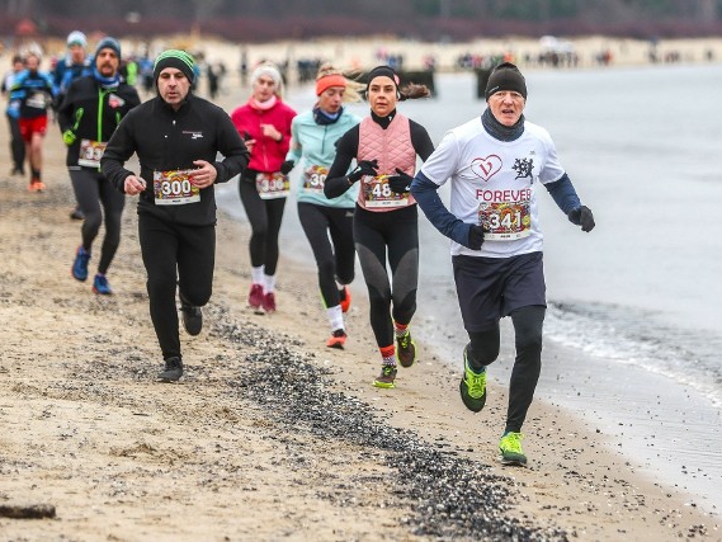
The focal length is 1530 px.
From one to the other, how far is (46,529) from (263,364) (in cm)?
405

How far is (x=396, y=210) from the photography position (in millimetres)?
9165

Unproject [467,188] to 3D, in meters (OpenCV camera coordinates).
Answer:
(0.53, -0.41, 7.54)

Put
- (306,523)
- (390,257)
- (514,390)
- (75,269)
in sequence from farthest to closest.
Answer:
(75,269), (390,257), (514,390), (306,523)

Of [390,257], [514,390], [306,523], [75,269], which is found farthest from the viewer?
[75,269]

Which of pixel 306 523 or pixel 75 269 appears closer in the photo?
pixel 306 523

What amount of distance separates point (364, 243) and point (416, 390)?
3.36 feet

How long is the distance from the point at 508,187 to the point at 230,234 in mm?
11084

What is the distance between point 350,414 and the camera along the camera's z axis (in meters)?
8.37

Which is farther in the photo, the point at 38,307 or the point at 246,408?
the point at 38,307

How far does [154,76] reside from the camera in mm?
8572

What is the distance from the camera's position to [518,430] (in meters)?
7.51

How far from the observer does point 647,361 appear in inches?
456

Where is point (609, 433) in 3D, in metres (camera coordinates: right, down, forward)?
(1.44, 0.94, 8.85)

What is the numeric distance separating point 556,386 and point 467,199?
3.06 meters

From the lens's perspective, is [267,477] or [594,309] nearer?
[267,477]

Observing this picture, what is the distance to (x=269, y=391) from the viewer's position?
8.78 m

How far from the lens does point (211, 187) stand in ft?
29.0

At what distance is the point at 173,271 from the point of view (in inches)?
345

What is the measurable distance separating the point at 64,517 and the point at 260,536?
75 centimetres

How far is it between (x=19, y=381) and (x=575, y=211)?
3134mm

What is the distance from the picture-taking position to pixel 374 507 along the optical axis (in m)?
6.31

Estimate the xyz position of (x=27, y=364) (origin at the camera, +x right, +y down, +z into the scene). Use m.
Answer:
(-1.92, 0.54, 8.80)
